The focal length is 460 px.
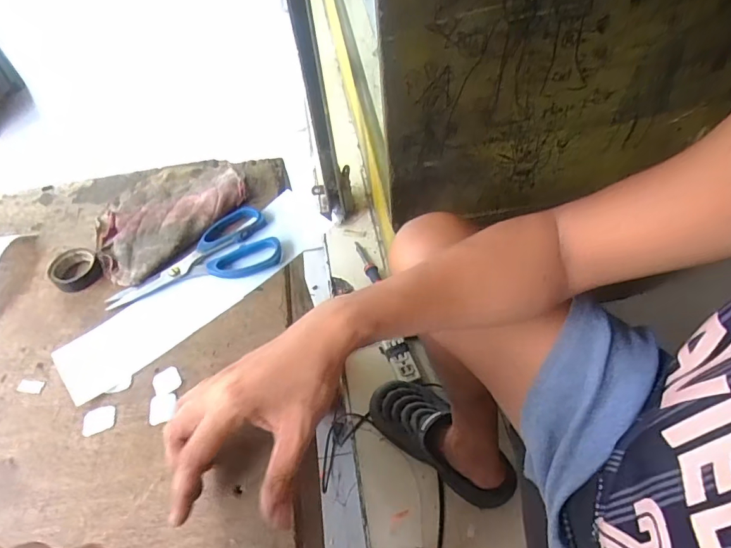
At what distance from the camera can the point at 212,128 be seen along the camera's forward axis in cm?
176.0

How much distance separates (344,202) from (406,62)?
0.71 m

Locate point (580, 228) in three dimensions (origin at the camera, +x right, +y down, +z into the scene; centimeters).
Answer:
(17.7, -3.8, 38.0)

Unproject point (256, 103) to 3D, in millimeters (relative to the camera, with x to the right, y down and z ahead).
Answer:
(-388, -609, 1656)

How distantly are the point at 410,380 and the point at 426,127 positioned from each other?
0.51 m

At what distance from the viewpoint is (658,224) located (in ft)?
1.07

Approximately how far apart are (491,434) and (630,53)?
0.52 metres

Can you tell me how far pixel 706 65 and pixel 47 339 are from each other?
2.552ft

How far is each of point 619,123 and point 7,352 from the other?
0.73 meters

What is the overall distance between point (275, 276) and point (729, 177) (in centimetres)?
37.0

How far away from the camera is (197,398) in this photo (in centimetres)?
32.9

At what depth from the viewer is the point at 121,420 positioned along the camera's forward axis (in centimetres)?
38.9

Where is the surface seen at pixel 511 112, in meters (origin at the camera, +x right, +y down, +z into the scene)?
(0.177, -0.196, 0.560)

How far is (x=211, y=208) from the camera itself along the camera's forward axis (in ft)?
1.70

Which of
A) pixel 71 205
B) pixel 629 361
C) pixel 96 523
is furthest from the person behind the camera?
pixel 71 205

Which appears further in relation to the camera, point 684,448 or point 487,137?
point 487,137

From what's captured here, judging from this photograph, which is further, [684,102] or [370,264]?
[370,264]

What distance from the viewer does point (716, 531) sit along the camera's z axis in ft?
0.83

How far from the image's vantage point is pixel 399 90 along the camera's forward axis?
0.52 m

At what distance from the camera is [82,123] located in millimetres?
1719

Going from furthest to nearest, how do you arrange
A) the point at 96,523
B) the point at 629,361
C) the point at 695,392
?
the point at 629,361 → the point at 96,523 → the point at 695,392

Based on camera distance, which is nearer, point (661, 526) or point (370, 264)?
point (661, 526)

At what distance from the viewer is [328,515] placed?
0.91 meters
